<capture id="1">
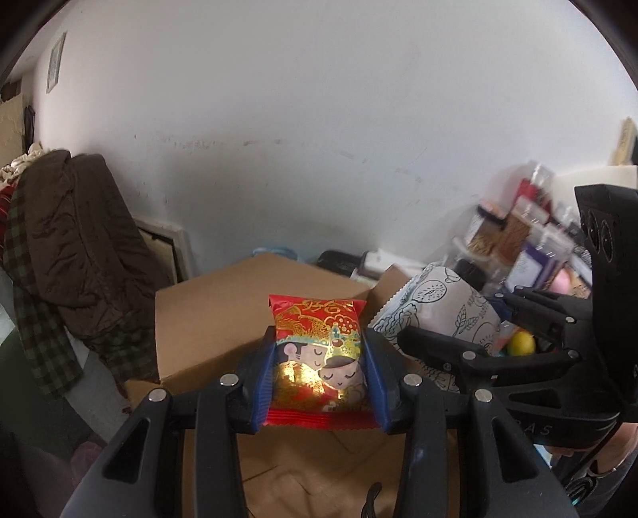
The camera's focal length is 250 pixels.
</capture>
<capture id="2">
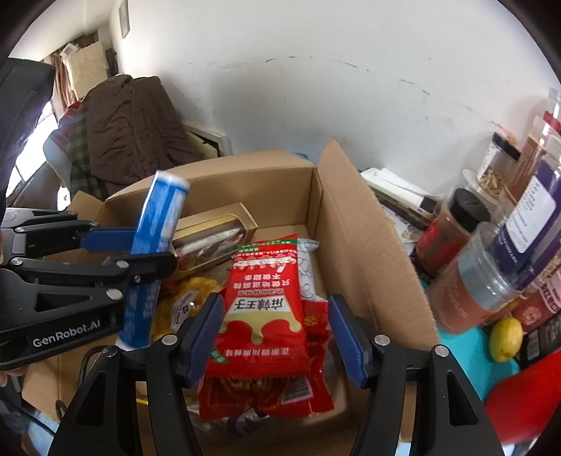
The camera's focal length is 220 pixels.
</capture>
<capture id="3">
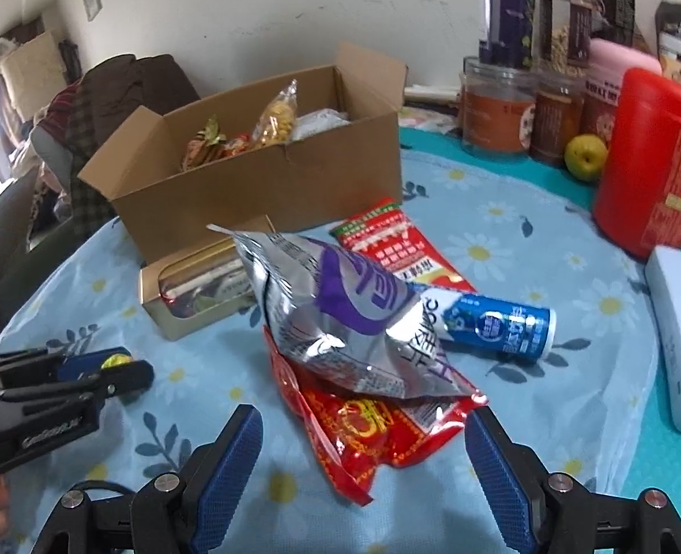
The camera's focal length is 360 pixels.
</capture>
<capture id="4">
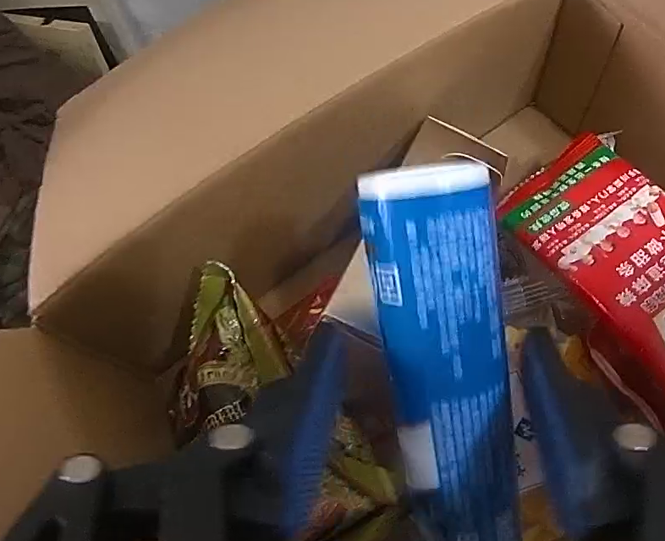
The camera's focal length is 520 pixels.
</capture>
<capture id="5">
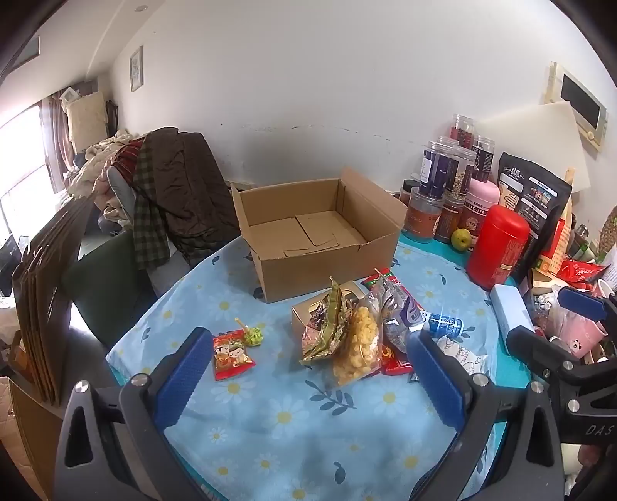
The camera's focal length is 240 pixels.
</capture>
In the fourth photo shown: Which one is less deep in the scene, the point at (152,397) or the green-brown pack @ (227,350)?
green-brown pack @ (227,350)
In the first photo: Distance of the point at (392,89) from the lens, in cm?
31.4
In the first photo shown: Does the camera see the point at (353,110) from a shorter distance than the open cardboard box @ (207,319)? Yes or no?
No.
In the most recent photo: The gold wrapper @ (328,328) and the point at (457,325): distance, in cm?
20.2
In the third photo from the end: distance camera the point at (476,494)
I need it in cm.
13.1
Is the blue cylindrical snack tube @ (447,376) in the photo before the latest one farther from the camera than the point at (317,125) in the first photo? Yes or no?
No.
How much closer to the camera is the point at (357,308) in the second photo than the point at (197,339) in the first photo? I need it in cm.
6.7
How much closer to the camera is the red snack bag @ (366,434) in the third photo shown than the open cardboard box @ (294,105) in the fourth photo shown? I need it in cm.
2.2
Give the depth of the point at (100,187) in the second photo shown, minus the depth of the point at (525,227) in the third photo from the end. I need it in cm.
20.8
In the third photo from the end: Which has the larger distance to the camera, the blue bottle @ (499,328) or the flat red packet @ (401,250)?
flat red packet
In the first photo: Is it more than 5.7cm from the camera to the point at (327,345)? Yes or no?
Yes.
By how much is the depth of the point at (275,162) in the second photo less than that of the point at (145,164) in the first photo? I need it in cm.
33.2
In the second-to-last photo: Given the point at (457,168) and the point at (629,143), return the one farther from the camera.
point at (629,143)
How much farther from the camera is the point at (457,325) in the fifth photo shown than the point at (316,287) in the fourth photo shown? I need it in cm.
8.1
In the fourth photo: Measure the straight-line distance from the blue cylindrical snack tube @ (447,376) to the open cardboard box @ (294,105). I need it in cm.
10.1
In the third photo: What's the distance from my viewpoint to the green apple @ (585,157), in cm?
29.5
